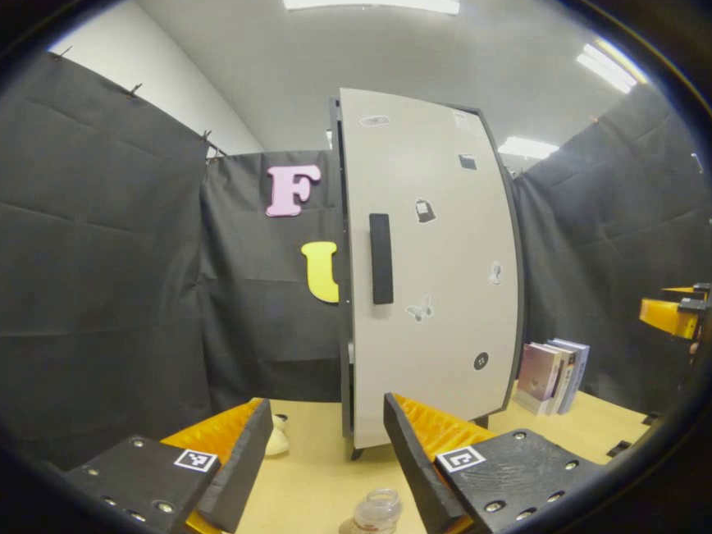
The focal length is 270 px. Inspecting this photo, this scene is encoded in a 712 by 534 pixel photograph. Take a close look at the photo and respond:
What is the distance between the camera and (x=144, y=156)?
0.779 m

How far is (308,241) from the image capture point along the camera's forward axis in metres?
1.256

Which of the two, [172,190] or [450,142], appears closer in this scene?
[450,142]

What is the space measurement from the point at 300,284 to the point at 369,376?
80.1 centimetres

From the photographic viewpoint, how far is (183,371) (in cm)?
85.0

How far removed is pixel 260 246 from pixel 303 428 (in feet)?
3.033

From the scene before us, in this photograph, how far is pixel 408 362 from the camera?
0.393 m

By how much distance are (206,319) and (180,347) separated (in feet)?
0.645

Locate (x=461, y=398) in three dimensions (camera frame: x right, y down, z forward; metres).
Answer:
(0.210, 0.281, 0.415)

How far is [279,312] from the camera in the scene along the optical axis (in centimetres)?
106.5

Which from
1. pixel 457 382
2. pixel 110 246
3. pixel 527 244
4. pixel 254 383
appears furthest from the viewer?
pixel 527 244

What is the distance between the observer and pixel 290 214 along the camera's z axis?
1.304m

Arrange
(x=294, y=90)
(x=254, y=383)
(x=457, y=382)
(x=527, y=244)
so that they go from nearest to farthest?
(x=457, y=382), (x=254, y=383), (x=527, y=244), (x=294, y=90)

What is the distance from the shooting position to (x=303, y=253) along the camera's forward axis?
1.230m

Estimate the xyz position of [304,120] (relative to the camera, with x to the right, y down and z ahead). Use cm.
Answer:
(-58.9, -212.0, 280.1)

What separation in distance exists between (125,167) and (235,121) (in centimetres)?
236.4

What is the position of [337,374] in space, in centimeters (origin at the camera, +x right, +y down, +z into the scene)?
(-6.6, 51.7, 102.5)

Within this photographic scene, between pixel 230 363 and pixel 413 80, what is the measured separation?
125.30 inches

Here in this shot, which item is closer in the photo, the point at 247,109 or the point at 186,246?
the point at 186,246

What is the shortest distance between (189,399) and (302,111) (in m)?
3.354

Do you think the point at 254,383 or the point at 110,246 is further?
the point at 254,383

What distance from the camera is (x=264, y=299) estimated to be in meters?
1.070

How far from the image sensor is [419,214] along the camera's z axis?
0.422m
